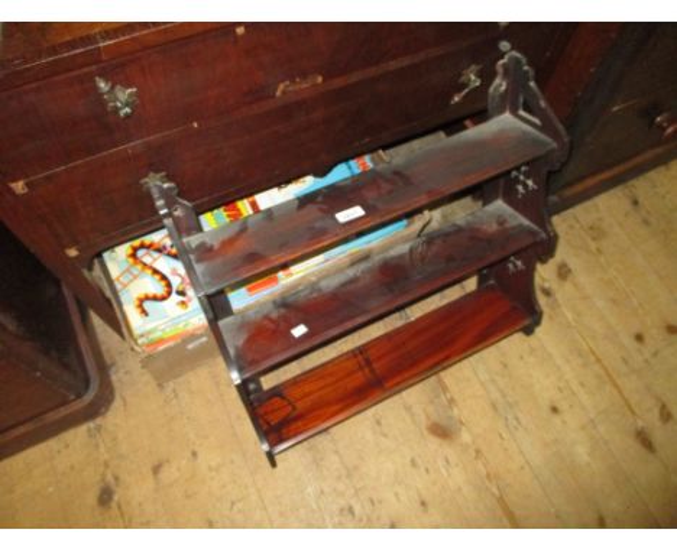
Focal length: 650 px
The camera sees the wooden drawer front at x=264, y=143 at a depth of 45.4 inches.
From the lens, pixel x=330, y=372 is about 55.1 inches away.
Measured from the camera, pixel x=447, y=354 sits behind pixel x=356, y=49 by 12.2 inches.
The z-distance from the camera to pixel x=184, y=77 is 38.3 inches.
